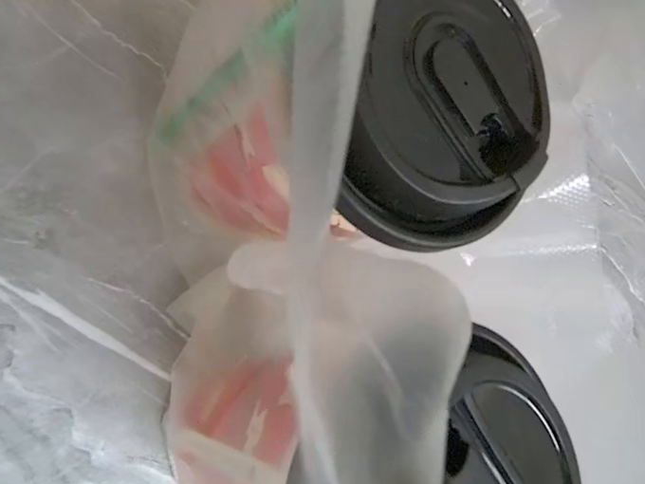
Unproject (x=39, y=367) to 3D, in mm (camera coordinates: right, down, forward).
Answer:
(-115, 46, 296)

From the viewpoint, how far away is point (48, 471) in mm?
296

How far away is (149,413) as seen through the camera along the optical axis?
0.313m

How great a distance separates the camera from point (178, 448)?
0.304 meters

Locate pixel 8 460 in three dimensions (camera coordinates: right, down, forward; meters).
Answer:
(-0.122, 0.079, 0.290)

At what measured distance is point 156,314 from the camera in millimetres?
316

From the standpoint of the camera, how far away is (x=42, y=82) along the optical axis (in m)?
0.301

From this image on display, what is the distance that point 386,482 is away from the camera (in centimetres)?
9.0

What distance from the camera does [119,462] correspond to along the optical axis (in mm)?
307

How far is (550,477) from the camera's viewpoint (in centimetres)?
17.2

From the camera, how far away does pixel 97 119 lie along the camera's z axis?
0.310 metres

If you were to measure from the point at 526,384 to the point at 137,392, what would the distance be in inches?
7.70

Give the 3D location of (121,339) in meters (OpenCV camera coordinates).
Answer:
(-0.087, 0.038, 0.310)

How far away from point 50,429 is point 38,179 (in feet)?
0.323
